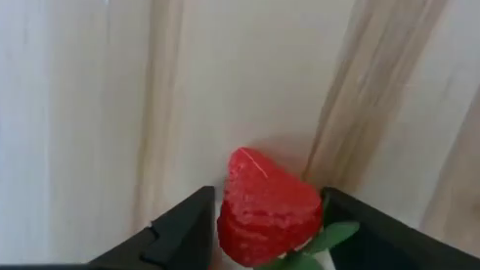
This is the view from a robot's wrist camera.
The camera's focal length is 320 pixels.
1.5 cm wide hole, the seeded red strawberry @ (271,209) pass or not
No
Please tell me the depth of the seeded red strawberry @ (271,209) as seen from the camera. Answer in centimetres.
Roughly 8.3 cm
